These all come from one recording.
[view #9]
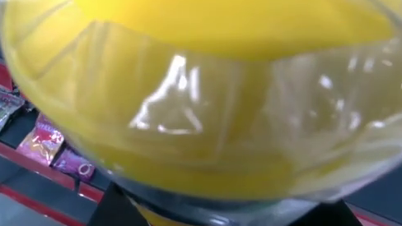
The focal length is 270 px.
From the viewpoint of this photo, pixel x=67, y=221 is 1.03 meters away.
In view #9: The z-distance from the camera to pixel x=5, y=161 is 1.09 meters.
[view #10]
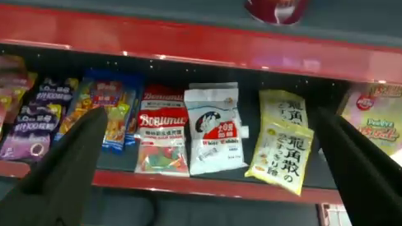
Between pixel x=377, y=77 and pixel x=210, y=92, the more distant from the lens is pixel x=210, y=92.
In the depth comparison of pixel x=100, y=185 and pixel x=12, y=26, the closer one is pixel x=12, y=26.
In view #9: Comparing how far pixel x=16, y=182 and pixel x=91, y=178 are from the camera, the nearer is pixel x=91, y=178.
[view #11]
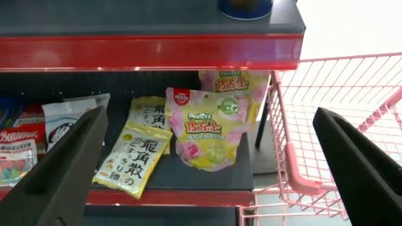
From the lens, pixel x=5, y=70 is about 0.32 meters away.
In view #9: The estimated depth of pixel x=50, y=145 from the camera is 0.75 meters.
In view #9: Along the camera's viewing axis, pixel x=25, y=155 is 0.74 meters out.
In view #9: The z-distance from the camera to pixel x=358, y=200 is 0.34 meters.
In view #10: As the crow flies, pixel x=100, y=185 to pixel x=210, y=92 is 0.35 meters.
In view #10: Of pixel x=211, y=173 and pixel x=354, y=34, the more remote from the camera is pixel x=211, y=173.
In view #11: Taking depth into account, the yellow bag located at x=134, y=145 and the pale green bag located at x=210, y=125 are 0.22 meters apart.
